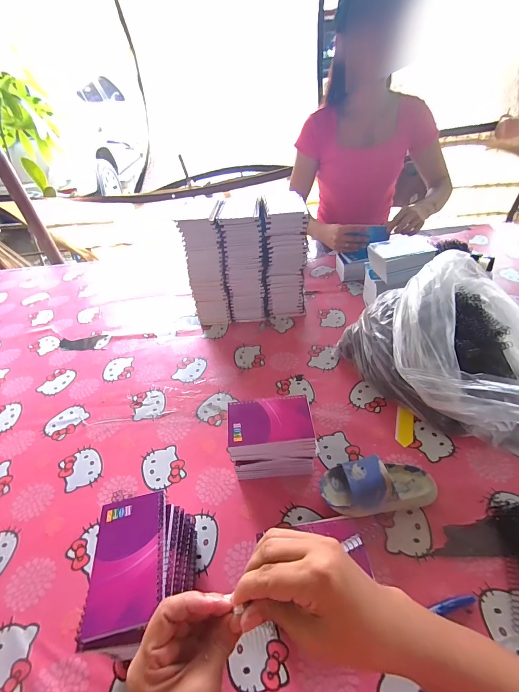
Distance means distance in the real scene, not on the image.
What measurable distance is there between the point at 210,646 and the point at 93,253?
197.8cm

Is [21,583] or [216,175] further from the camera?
[216,175]

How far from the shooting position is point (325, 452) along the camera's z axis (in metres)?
0.57

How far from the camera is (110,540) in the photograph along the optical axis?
37.0cm

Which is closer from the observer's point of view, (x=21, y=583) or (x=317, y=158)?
(x=21, y=583)

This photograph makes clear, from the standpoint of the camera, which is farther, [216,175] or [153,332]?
[216,175]

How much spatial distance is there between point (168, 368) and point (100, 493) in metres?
0.30

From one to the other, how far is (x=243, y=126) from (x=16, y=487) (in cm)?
168.9

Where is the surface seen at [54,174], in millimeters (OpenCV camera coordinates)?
(-1418, -1185, 2172)

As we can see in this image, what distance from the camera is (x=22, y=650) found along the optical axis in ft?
1.32

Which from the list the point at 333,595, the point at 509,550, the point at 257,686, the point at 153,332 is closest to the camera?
the point at 333,595

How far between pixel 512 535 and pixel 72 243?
84.65 inches

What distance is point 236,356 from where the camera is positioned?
774mm

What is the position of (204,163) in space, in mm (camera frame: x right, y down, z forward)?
(-282, -934, 1606)

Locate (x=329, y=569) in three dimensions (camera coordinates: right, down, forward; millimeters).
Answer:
(47, 150, 212)

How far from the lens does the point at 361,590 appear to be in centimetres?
21.6

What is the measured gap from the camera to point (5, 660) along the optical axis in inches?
15.72

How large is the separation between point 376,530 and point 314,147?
1143 mm

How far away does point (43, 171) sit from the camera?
2096mm

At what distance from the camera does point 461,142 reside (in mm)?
1608

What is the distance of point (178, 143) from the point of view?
5.095ft

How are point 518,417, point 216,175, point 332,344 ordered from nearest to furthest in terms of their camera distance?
point 518,417 → point 332,344 → point 216,175

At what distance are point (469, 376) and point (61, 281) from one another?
1.27 metres
